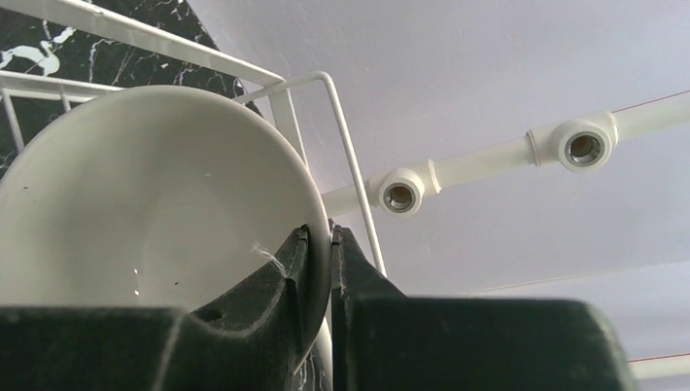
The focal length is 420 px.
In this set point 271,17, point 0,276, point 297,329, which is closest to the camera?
point 297,329

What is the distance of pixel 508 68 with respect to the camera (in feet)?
1.565

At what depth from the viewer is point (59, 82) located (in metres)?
0.223

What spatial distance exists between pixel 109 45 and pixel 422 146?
386 mm

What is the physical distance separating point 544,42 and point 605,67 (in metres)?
0.085

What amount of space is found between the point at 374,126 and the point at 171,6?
269 millimetres

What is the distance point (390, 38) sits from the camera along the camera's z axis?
449 millimetres

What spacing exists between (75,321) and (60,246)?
0.446 feet

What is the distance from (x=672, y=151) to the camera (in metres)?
0.572

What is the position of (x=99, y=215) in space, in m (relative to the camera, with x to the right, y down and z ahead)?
(-0.089, 0.007, 0.151)

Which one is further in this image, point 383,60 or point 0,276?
point 383,60

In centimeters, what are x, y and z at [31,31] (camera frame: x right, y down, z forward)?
(-17.3, -9.0, 22.7)

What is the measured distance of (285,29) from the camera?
0.439 m

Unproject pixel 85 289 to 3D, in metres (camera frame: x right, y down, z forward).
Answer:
(-0.094, 0.034, 0.150)

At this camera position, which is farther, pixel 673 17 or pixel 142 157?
pixel 673 17

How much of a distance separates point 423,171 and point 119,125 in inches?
11.22

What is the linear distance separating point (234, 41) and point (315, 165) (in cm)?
19.6

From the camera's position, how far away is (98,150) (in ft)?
0.463

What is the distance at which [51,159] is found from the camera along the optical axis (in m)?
0.134

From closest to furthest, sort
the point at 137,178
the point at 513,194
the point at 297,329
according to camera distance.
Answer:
the point at 297,329
the point at 137,178
the point at 513,194

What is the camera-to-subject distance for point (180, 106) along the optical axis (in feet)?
0.458

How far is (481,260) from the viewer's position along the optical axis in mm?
764

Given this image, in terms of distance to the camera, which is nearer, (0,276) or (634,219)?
(0,276)
